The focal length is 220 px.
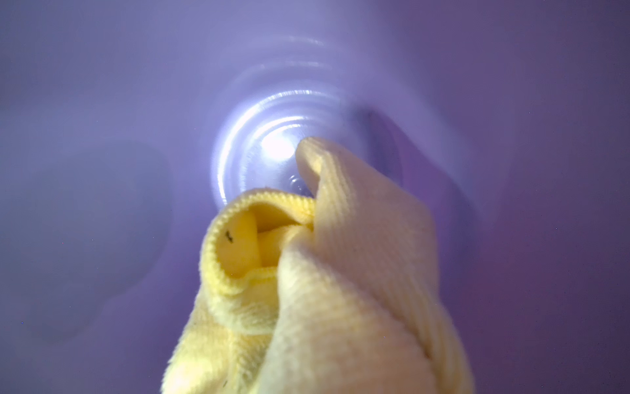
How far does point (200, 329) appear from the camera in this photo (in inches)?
2.95

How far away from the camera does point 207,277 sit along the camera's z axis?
0.064m

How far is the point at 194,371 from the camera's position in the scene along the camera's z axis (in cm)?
7.3

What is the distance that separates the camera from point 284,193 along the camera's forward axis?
0.076 meters

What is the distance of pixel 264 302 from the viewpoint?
65 millimetres

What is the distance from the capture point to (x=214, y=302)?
63 millimetres

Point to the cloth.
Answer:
(341, 272)

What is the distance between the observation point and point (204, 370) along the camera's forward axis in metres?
0.072

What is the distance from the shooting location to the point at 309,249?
6.4cm
